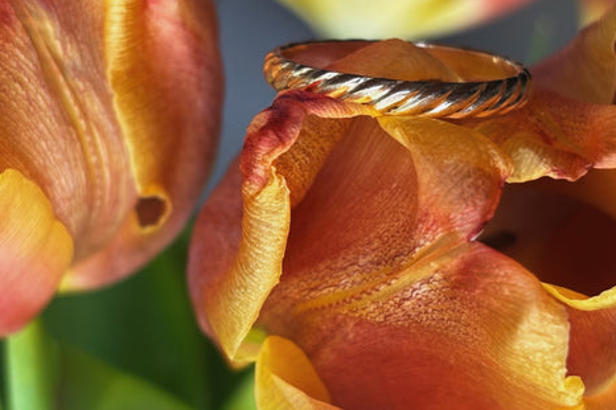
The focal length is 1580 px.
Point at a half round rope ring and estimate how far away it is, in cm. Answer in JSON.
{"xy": [403, 93], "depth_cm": 11.8}
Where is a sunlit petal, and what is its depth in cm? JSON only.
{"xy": [79, 70], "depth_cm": 12.7}
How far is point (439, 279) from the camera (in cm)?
11.8
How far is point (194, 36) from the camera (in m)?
0.130
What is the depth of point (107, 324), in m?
0.172
